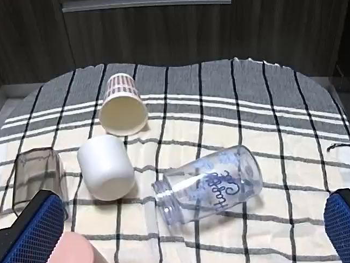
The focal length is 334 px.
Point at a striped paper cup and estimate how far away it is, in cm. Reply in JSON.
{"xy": [123, 105], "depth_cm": 48.2}
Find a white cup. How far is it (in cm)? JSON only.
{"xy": [107, 168], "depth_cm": 38.5}
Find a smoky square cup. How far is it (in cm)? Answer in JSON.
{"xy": [37, 171], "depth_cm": 38.3}
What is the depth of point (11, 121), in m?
0.537
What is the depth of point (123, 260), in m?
0.346
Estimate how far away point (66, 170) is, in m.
0.452
